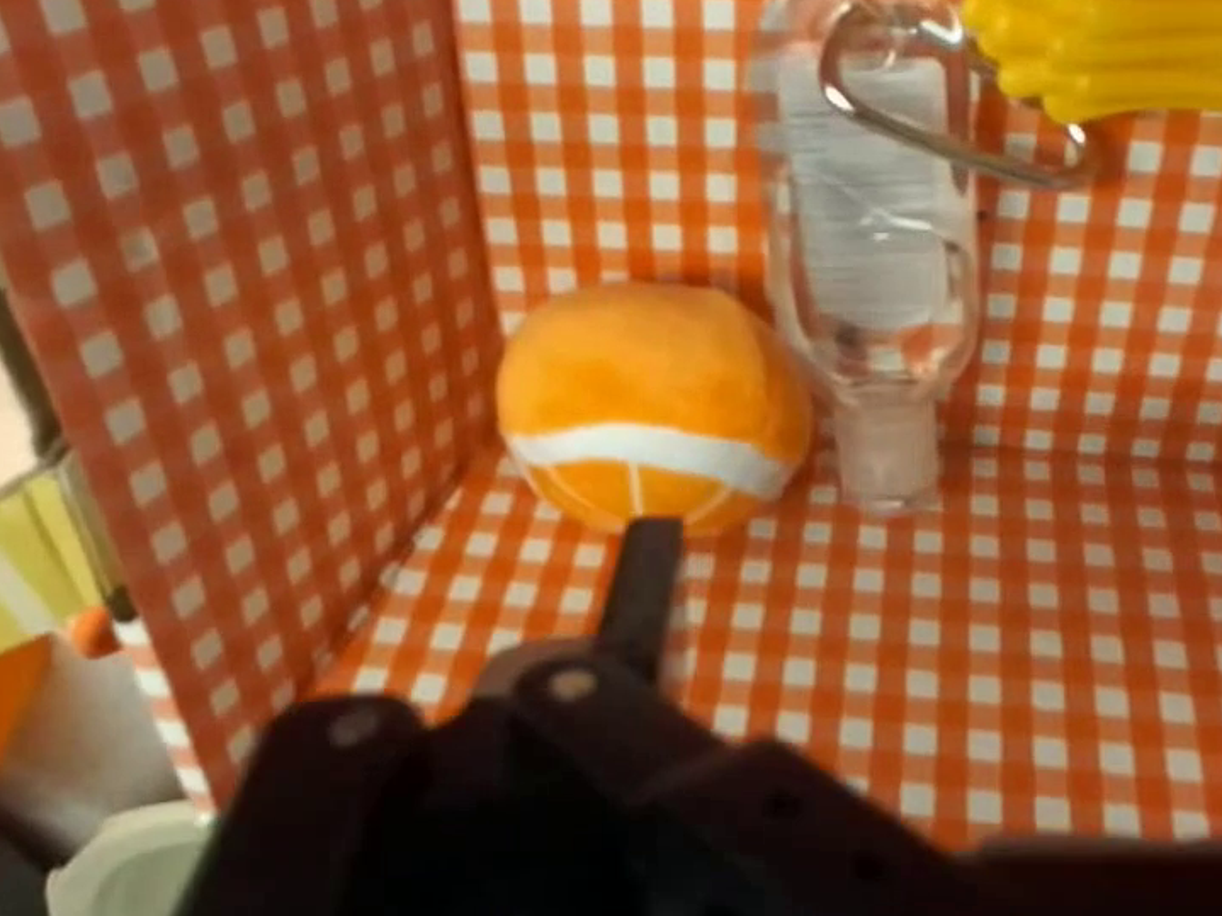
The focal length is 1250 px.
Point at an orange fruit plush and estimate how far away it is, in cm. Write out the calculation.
Pixel: (648, 391)
Opposite edges: (496, 401), (810, 414)
Apparent size = sqrt((810 - 496)^2 + (414 - 401)^2) = 314 px
Physical size: about 5.6 cm
Depth = focal length * physical size / apparent size = 1250 * 5.6 / 314 = 22.3 cm
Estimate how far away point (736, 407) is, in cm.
21.4
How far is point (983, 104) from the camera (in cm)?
21.4
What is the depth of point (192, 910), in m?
0.088
